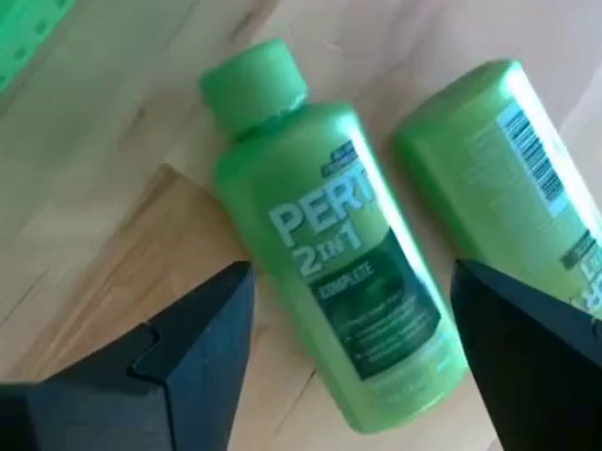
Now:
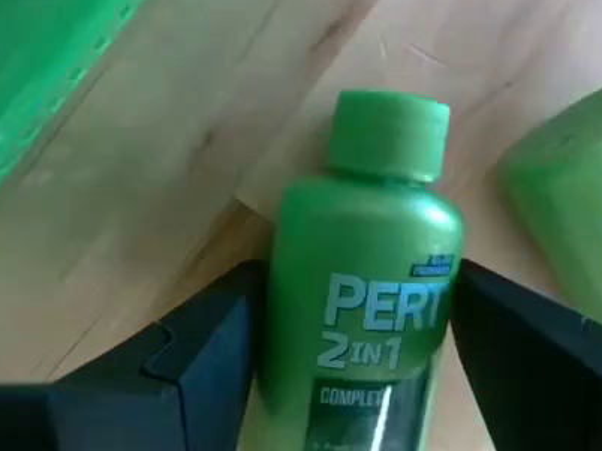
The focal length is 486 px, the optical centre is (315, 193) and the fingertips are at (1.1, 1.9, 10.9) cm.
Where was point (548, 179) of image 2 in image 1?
[420, 138]
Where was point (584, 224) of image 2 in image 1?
[455, 177]
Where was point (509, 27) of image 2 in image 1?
[398, 17]
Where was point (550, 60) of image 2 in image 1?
[434, 46]
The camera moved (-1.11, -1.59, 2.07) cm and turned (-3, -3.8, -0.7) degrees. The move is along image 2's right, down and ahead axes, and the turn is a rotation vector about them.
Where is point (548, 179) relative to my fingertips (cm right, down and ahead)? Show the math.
In image 1: (420, 138)
Lens distortion: small
With the camera's turn undone = (420, 138) rotated by (3, 3.8, 0.7) degrees = (456, 112)
Shift in x = 456 - 548 = -92 px
Pixels from centre = 456 - 315 = 141 px
Depth = (focal length * move right - pixels from centre * move ahead) / shift = (486 * (-1.11) - 141 * 2.07) / (-92) = (-539.46 - 291.87) / (-92) = -831.33 / (-92) = 9.0 cm
Right of the camera = (x - centre x) * depth / focal length = (548 - 315) * 9.0 / 486 = 4.3 cm
Down from the camera = (y - centre y) * depth / focal length = (179 - 193) * 9.0 / 486 = -0.3 cm
Offset = (right, down, depth) - fingertips = (4.3, -0.3, 9.0) - (1.1, 1.9, 10.9) = (3.2, -2.2, -1.9) cm
Between the fingers? no
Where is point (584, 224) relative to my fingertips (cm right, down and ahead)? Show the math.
In image 1: (455, 177)
Lens distortion: small
With the camera's turn undone = (455, 177) rotated by (3, 3.8, 0.7) degrees = (491, 153)
Shift in x = 491 - 584 = -93 px
Pixels from centre = 491 - 315 = 176 px
Depth = (focal length * move right - pixels from centre * move ahead) / shift = (486 * (-1.11) - 176 * 2.07) / (-93) = (-539.46 - 364.32) / (-93) = -903.78 / (-93) = 9.7 cm
Right of the camera = (x - centre x) * depth / focal length = (584 - 315) * 9.7 / 486 = 5.4 cm
Down from the camera = (y - centre y) * depth / focal length = (224 - 193) * 9.7 / 486 = 0.6 cm
Offset = (right, down, depth) - fingertips = (5.4, 0.6, 9.7) - (1.1, 1.9, 10.9) = (4.3, -1.3, -1.2) cm
Between the fingers? maybe
